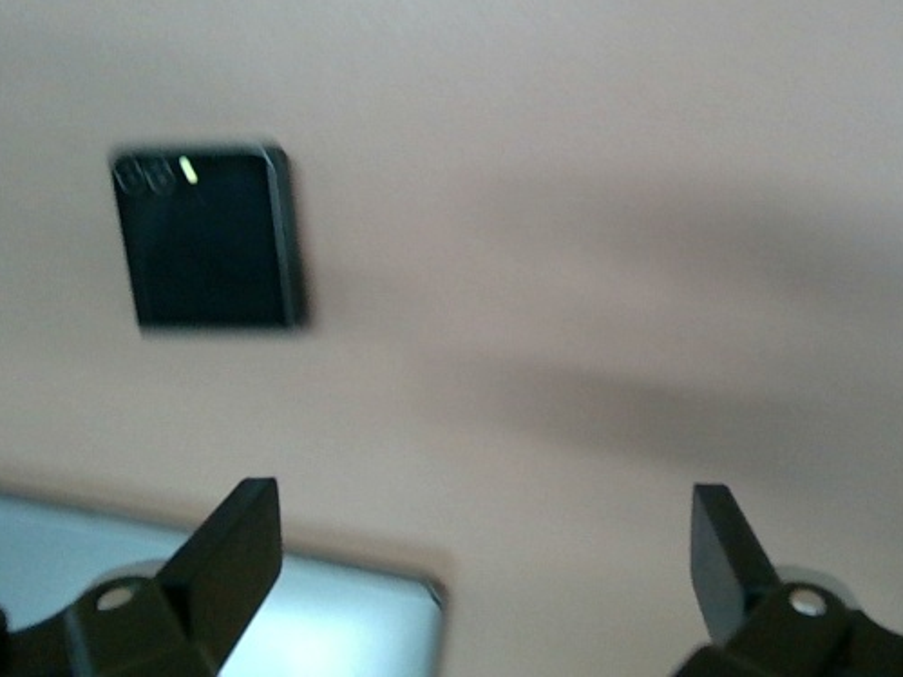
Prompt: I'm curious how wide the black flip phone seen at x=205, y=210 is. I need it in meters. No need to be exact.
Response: It measures about 0.08 m.

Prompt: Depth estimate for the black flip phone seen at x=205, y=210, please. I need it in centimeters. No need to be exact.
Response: 30 cm or so.

